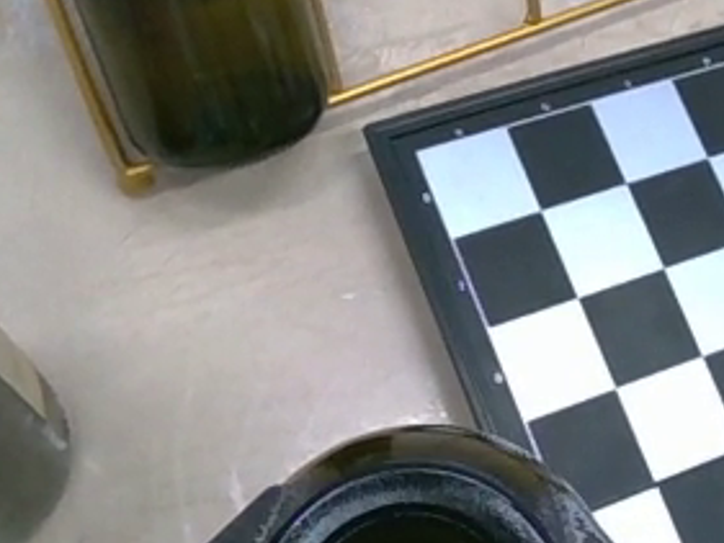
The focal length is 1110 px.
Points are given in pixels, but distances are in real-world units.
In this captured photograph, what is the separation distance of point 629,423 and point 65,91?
0.240 m

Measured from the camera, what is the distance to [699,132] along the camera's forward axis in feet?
1.375

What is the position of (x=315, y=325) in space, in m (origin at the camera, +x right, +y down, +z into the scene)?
(-0.016, 0.020, 0.404)

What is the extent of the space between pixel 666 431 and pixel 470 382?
0.072 meters

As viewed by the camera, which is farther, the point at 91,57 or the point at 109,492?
the point at 91,57

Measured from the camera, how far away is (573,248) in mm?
400

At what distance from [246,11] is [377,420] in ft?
0.478

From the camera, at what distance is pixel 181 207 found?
0.415m

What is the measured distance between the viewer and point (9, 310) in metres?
0.399

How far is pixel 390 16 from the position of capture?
447 mm

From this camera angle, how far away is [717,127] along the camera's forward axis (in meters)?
0.420

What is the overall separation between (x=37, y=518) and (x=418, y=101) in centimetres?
20.5

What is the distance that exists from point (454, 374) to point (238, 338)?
78 millimetres

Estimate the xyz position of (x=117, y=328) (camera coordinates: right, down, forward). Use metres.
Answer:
(-0.084, 0.020, 0.399)

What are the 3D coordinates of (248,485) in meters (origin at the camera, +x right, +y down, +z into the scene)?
(-0.038, 0.074, 0.385)

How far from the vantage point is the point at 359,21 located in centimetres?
44.5

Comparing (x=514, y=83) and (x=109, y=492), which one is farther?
(x=514, y=83)

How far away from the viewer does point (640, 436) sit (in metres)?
0.380

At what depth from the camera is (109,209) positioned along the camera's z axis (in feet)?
1.356

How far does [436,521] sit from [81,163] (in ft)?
1.072
